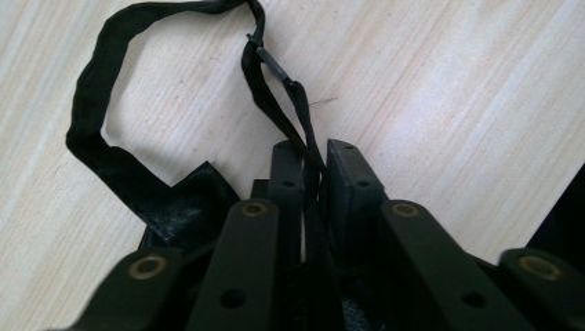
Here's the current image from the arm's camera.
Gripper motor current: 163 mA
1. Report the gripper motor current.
The gripper motor current is 163 mA.
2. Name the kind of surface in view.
It is a pale surface with a wood-grain pattern.
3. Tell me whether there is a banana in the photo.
No, there is no banana in the photo.
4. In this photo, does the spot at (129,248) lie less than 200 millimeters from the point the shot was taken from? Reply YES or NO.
YES
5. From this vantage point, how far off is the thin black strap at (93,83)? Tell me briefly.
Its depth is about 122 millimeters.
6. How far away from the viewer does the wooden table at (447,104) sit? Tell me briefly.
119 millimeters from the camera.
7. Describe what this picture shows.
A black robotic gripper holds part of a black fabric item with a looped strap above a light surface with a wood-grain pattern.
